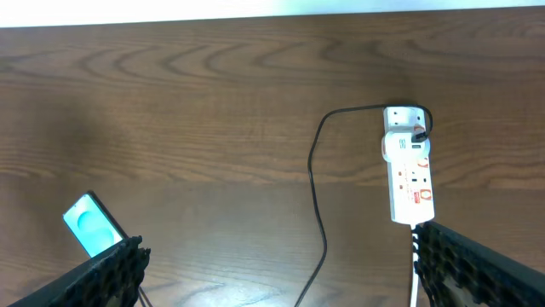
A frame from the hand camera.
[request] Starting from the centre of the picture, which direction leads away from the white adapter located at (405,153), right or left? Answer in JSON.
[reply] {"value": "left"}
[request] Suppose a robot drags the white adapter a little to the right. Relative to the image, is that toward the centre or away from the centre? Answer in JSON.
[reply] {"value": "away from the centre"}
